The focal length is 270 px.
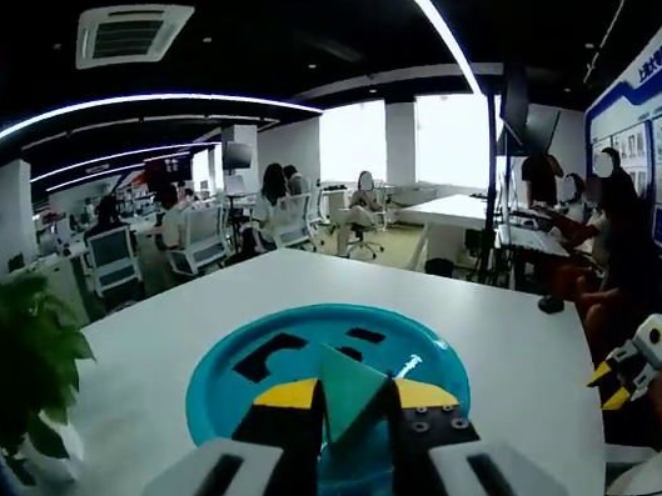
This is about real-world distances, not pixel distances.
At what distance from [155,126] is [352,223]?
4.789 metres

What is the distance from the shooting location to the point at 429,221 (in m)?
2.101

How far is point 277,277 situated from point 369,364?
2.341 ft

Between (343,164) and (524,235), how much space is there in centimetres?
480.7

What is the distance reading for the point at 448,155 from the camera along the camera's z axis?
4.164 metres

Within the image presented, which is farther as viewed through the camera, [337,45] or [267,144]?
[267,144]

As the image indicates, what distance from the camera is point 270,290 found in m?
0.768

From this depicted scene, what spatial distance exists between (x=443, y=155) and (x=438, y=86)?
1.332m

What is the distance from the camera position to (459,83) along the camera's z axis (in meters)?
3.480

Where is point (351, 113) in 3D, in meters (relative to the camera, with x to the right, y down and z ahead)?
(0.371, -2.814, 4.951)

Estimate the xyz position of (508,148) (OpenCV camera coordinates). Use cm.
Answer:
(112.9, -67.6, 133.1)

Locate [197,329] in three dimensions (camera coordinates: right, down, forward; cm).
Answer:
(-33.5, 19.4, 56.8)

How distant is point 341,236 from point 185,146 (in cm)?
518.1

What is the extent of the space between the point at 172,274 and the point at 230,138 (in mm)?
4515

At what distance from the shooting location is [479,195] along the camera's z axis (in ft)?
11.814

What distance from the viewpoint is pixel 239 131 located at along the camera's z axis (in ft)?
18.657

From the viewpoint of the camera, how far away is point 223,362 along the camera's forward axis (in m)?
0.186

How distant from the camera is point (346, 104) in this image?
4940 mm

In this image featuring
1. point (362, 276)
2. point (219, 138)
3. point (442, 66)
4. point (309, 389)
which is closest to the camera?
point (309, 389)

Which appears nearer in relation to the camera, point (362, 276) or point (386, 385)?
point (386, 385)

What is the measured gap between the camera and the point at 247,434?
0.063 m

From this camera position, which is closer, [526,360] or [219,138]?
[526,360]

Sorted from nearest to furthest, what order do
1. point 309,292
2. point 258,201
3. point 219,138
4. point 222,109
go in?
point 309,292 → point 258,201 → point 222,109 → point 219,138
